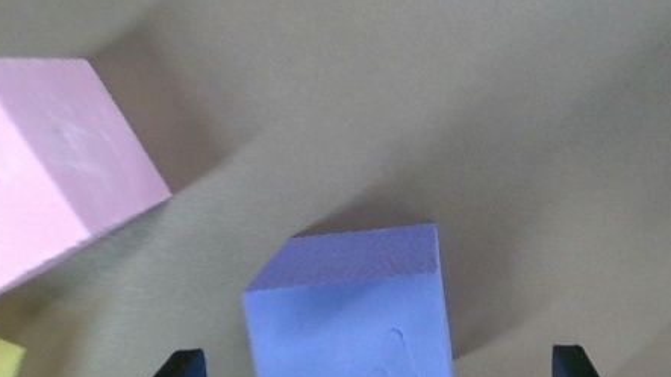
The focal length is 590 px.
Which gripper-frame move puts the fingers right at the purple block at pixel (40,167), in m?

0.101 to the left, then 0.051 up, then 0.015 forward

What left-right shift would put the TCP in line with the blue block at pixel (346,308), in m?

0.010 to the left

How far is the blue block at pixel (346,308) in front of your fingers, counting only the gripper's forward direction, in m? Just the number.

0.005

